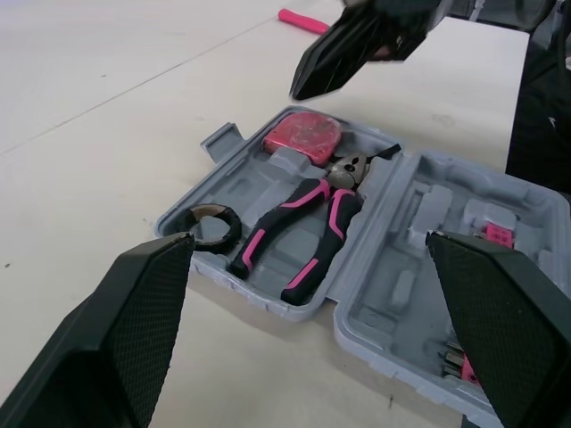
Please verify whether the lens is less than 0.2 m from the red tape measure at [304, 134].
No.
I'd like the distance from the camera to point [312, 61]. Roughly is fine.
0.21 m.
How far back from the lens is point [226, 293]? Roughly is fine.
0.22 m.
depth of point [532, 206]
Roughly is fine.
0.27 m.
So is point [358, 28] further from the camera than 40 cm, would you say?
No.
